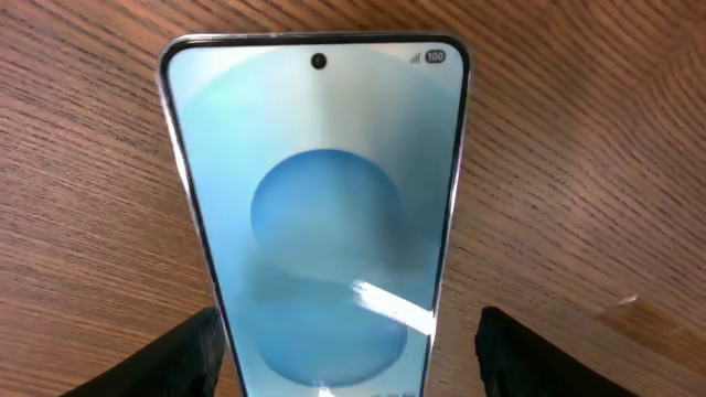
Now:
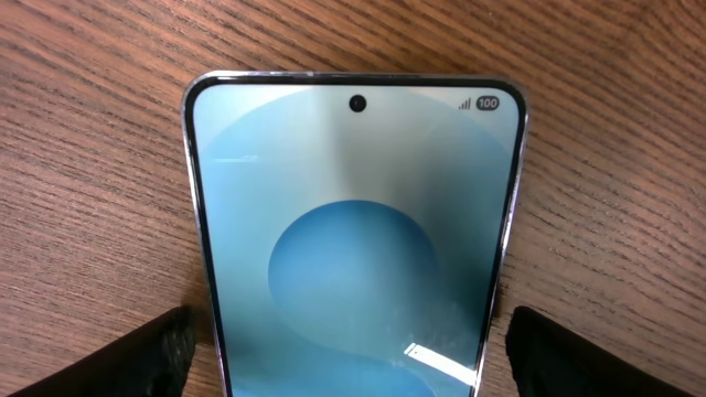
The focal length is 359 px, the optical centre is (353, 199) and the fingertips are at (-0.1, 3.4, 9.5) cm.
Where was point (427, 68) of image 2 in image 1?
[379, 25]
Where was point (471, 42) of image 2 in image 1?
[414, 1]
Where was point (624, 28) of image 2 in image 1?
[549, 0]
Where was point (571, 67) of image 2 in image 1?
[502, 32]
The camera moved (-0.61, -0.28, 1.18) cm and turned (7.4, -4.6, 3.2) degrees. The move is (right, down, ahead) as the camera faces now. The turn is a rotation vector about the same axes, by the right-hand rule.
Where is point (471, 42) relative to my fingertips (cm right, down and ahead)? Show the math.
Same point in image 1: (414, 1)
Lens distortion: small
With the camera's turn undone = (414, 1) rotated by (-7.4, 4.6, -3.2) degrees = (430, 52)
Shift in x = 430 − 471 = -41 px
Pixels from centre = 430 − 353 = 77 px
Depth = (focal length × move right − pixels from centre × move ahead) ÷ shift = (359 × (-0.61) − 77 × 1.18) ÷ (-41) = (-218.99 − 90.86) ÷ (-41) = -309.85 ÷ (-41) = 7.6 cm
Right of the camera = (x − centre x) × depth ÷ focal length = (471 − 353) × 7.6 ÷ 359 = 2.5 cm
Down from the camera = (y − centre y) × depth ÷ focal length = (42 − 199) × 7.6 ÷ 359 = -3.3 cm
Offset = (right, down, depth) − fingertips = (2.5, -3.3, 7.6) − (-0.1, 3.4, 9.5) = (2.6, -6.7, -1.9) cm
Between the fingers? no
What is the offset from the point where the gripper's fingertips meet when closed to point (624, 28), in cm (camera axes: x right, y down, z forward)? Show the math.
Same point in image 1: (549, 0)
Lens distortion: small
With the camera's turn undone = (549, 0) rotated by (-7.4, 4.6, -3.2) degrees = (564, 39)
Shift in x = 564 − 624 = -60 px
Pixels from centre = 564 − 353 = 211 px
Depth = (focal length × move right − pixels from centre × move ahead) ÷ shift = (359 × (-0.61) − 211 × 1.18) ÷ (-60) = (-218.99 − 248.98) ÷ (-60) = -467.97 ÷ (-60) = 7.8 cm
Right of the camera = (x − centre x) × depth ÷ focal length = (624 − 353) × 7.8 ÷ 359 = 5.9 cm
Down from the camera = (y − centre y) × depth ÷ focal length = (28 − 199) × 7.8 ÷ 359 = -3.7 cm
Offset = (right, down, depth) − fingertips = (5.9, -3.7, 7.8) − (-0.1, 3.4, 9.5) = (6.0, -7.1, -1.7) cm
Between the fingers? no
